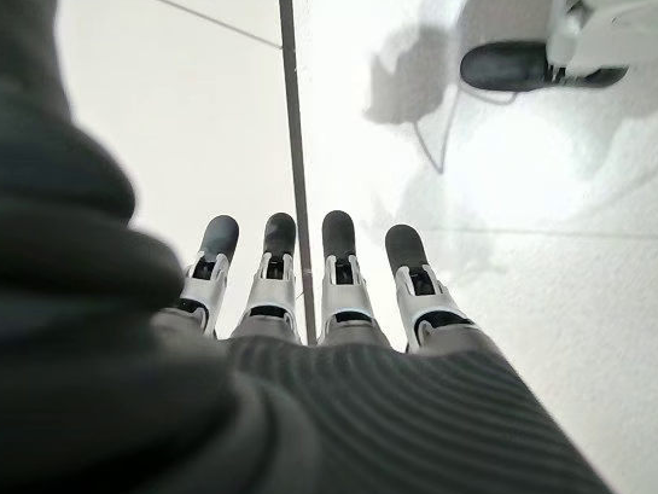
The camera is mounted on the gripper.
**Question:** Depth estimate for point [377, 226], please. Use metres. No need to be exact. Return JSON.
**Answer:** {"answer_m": 0.60}

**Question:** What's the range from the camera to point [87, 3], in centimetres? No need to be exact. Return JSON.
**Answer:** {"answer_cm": 24}

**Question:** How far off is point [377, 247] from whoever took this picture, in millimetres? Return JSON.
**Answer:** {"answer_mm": 614}

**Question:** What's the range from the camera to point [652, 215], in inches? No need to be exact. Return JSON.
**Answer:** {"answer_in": 20}

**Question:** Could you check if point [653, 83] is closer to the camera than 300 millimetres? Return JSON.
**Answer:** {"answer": false}

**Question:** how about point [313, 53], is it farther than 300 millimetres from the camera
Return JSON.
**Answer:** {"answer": true}

